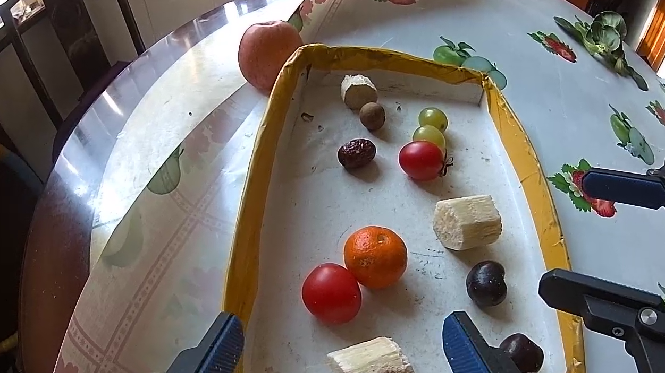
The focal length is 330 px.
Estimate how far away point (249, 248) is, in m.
0.17
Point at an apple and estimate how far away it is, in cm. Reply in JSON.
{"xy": [268, 53], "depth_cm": 27.1}
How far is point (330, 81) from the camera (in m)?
0.29
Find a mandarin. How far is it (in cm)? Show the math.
Pixel: (376, 256)
Opposite edges: (355, 231), (397, 281)
Size in pixels = √((397 − 355)² + (281 − 231)²) = 65 px
Real size ≈ 3.6 cm
Depth = focal length × real size ÷ size in pixels = 330 × 3.6 ÷ 65 = 18.3 cm
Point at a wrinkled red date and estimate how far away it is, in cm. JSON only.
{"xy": [356, 154], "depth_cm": 23.1}
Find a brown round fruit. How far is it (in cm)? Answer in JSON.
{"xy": [372, 116], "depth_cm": 25.3}
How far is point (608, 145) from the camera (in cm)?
29.2
